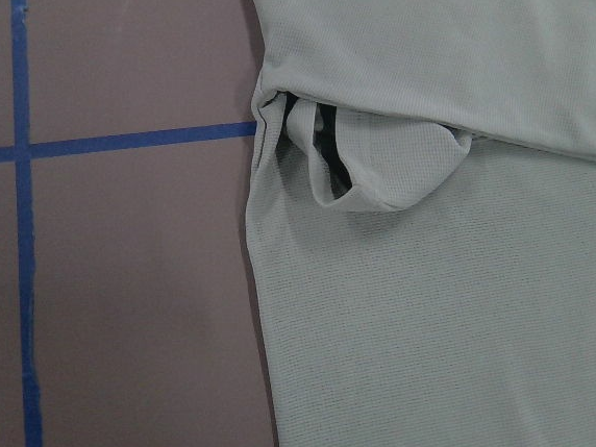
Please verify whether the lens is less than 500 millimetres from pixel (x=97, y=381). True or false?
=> True.
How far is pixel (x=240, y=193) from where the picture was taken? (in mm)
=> 313 millimetres.
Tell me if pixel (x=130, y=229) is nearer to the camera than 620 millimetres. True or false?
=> True.
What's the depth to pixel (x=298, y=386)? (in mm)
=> 288 millimetres.
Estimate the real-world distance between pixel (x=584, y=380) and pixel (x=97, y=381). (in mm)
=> 297 millimetres.
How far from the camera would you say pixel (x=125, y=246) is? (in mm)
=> 298 millimetres.
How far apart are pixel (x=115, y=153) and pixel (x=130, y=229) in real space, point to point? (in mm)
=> 51 millimetres.
